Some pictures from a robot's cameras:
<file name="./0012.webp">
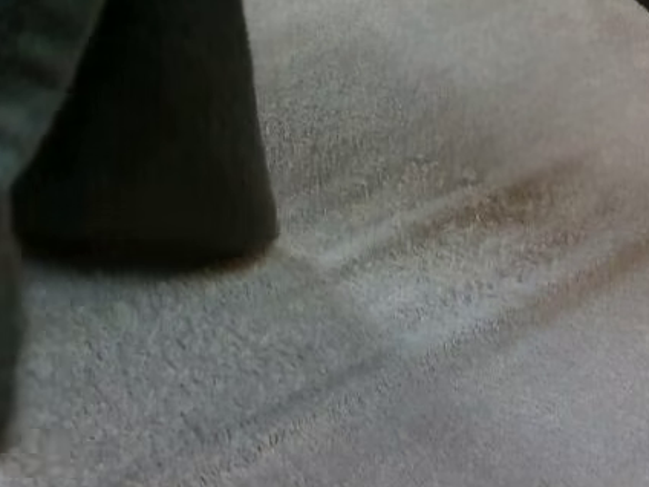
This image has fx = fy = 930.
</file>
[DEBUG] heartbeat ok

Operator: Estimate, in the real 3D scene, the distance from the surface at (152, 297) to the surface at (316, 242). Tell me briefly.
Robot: ~9.6 cm
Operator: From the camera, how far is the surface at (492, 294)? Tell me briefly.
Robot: Somewhere near 51.2 cm.
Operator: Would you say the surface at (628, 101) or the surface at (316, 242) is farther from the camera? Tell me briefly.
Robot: Looks like the surface at (628, 101).
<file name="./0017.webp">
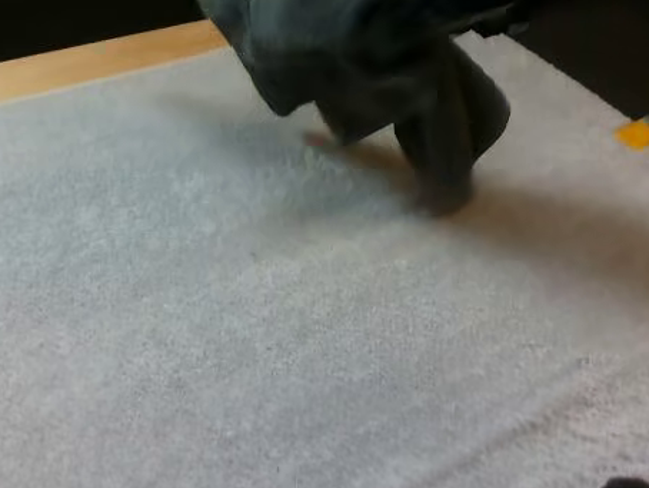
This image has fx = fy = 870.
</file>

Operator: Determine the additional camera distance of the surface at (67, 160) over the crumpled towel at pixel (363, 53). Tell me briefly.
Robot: Around 12.5 cm, I think.
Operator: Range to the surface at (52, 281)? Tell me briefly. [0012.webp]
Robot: I'd say 44.3 cm.
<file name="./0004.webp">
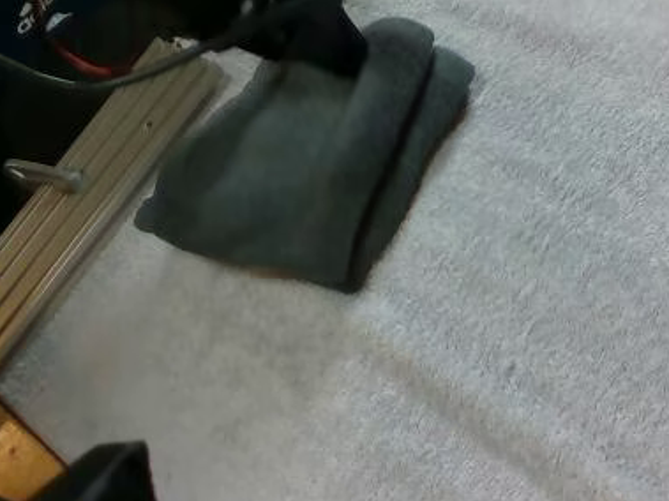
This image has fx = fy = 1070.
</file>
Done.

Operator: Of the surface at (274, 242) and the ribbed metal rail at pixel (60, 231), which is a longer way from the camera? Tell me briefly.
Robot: Probably the ribbed metal rail at pixel (60, 231).
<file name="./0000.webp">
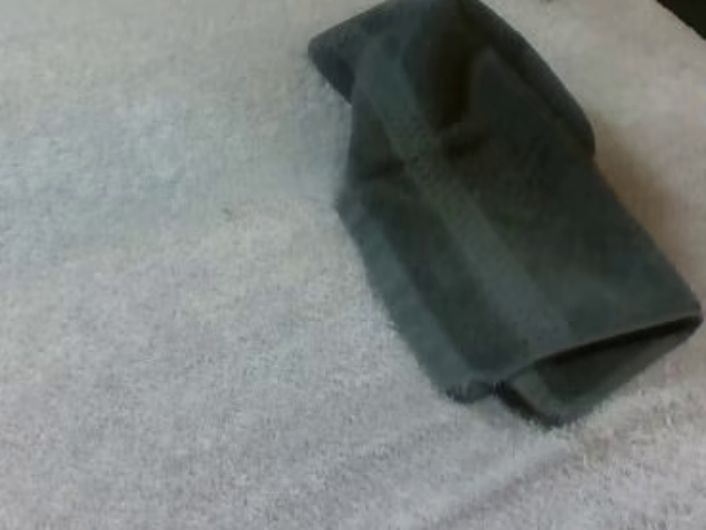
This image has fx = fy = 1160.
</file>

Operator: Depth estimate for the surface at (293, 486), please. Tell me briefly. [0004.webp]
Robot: Looks like 52.7 cm.
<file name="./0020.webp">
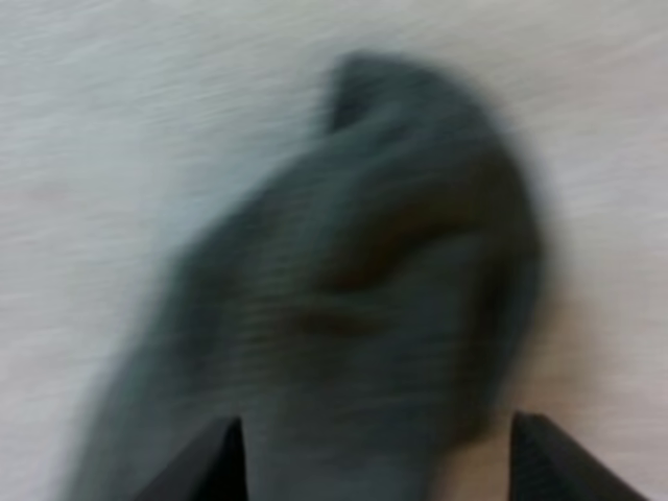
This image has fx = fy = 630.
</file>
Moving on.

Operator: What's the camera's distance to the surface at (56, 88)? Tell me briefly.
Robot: Estimated at 25.8 cm.
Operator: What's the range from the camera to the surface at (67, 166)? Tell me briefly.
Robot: 25.7 cm, roughly.
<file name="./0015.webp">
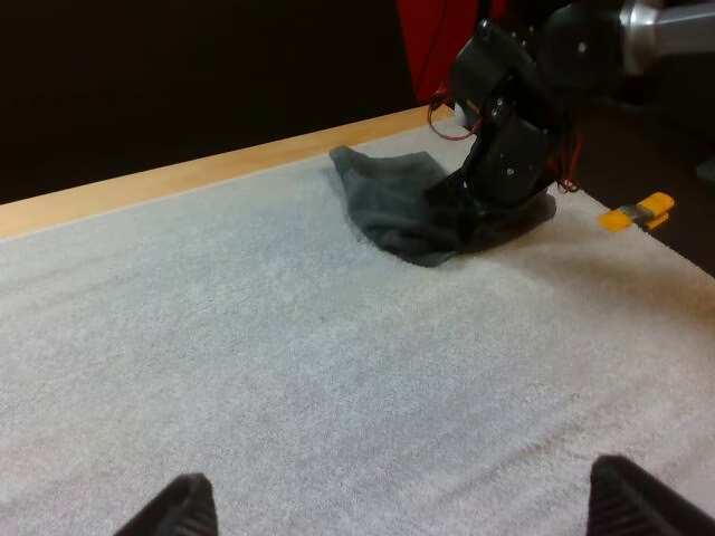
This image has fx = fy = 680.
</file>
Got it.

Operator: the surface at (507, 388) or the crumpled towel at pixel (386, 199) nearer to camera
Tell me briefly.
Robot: It looks like the surface at (507, 388) is nearer.
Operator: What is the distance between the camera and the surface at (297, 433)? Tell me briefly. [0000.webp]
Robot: It's roughly 50.5 cm from the lens.
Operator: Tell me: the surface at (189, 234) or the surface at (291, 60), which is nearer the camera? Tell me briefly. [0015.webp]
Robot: The surface at (189, 234) is the nearer one.
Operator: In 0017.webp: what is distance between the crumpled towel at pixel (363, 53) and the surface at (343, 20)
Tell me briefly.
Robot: Straight line: 2.2 cm.
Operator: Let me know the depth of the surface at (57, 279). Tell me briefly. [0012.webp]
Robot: 44.4 cm.
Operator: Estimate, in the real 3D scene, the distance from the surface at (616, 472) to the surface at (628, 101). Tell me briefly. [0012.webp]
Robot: That's roughly 28.7 cm.
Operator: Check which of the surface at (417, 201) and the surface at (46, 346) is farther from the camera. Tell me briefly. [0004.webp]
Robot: The surface at (46, 346), it's more distant.
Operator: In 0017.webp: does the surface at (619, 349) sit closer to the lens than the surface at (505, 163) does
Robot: yes
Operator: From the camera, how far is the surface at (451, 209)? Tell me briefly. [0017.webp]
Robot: Around 66.3 cm.
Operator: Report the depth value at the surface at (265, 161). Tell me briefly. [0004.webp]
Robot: 60.0 cm.
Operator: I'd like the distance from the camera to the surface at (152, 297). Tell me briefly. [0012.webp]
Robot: Looks like 45.3 cm.
